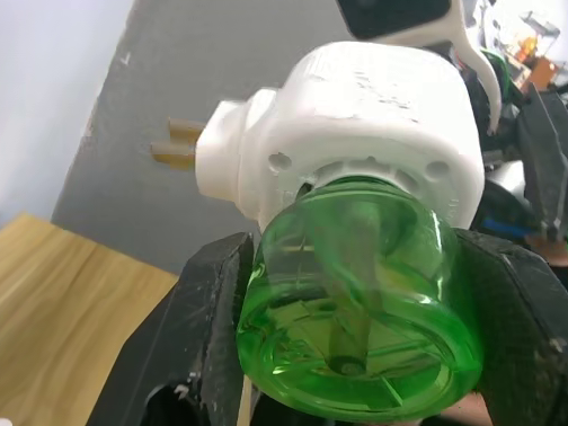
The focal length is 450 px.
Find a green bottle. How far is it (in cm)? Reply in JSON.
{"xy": [355, 331], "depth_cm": 7.3}
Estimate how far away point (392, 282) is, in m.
0.070
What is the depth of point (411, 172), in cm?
9.9
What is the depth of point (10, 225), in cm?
45.2
